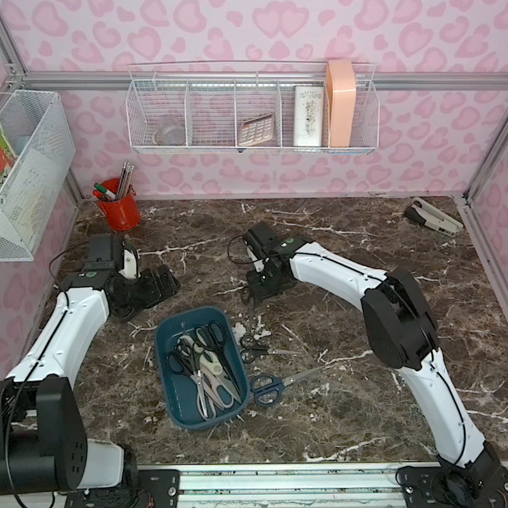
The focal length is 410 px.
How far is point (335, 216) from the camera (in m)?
1.191
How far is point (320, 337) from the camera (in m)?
0.947
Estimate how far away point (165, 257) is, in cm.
109.9
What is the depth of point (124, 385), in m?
0.882
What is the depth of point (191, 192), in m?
1.269
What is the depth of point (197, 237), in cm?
114.2
